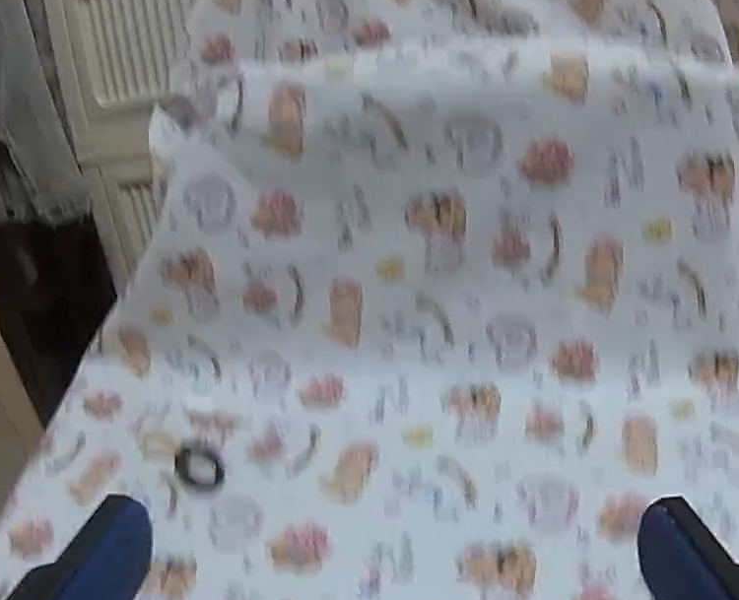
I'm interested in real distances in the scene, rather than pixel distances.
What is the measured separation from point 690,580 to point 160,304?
1.260 feet

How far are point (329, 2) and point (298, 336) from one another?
29.8 centimetres

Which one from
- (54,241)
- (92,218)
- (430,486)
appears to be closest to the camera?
(430,486)

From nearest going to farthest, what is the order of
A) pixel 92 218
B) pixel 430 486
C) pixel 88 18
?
pixel 430 486, pixel 88 18, pixel 92 218

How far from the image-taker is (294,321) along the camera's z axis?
41.0 cm

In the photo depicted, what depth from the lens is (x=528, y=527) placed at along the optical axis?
27.9 centimetres

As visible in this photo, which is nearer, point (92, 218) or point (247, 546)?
point (247, 546)

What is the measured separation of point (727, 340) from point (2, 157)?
0.842m

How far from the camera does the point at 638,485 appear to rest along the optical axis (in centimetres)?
29.1

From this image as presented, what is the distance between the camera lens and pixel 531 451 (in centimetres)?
32.7

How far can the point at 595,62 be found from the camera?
12.04 inches

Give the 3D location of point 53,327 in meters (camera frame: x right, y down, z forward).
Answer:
(-0.773, 0.060, 1.333)

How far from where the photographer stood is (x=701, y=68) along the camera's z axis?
29.1 centimetres

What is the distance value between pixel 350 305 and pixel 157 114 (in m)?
0.229

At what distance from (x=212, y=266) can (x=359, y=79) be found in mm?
154

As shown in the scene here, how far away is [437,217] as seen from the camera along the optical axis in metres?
0.360

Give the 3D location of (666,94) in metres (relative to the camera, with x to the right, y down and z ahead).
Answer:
(0.167, -0.119, 0.299)

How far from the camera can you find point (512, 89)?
0.317m

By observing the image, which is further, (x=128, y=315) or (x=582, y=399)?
(x=128, y=315)

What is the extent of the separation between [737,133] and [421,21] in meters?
0.292

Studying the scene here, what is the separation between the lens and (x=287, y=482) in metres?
0.330

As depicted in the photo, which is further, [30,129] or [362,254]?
[30,129]

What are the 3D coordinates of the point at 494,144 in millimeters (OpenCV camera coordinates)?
(71, -90, 333)
